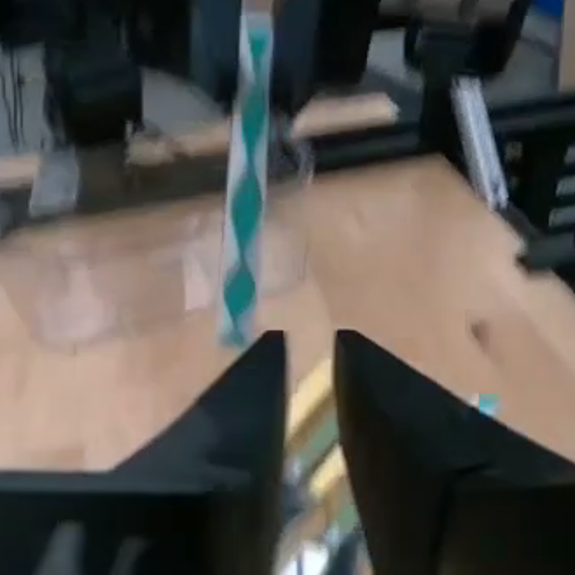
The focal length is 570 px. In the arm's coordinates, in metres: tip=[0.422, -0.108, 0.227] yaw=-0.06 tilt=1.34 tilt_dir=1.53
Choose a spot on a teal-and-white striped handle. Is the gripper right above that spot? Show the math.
Teal-and-white striped handle: at (242, 175)
Where the gripper would land: below the picture
Offset right in the picture: about -0.011 m
Offset up in the picture: about 0.027 m
Picture right, in the arm's axes = (cos(yaw), sin(yaw)) = (cos(-0.06), sin(-0.06)) = (0.998, -0.060)
Picture up, in the arm's axes = (-sin(yaw), cos(yaw)) = (0.060, 0.998)
Move = offset right * picture right + offset up * picture up = -0.011 * (0.998, -0.060) + 0.027 * (0.060, 0.998) = (-0.009, 0.028) m
New position = tip + move = (0.422, -0.108) + (-0.009, 0.028) = (0.413, -0.080) m
Distance to move = sqrt((-0.009)^2 + 0.028^2) = 0.029 m
Lined up (within 0.02 m)? 0.029 >= 0.02, so no
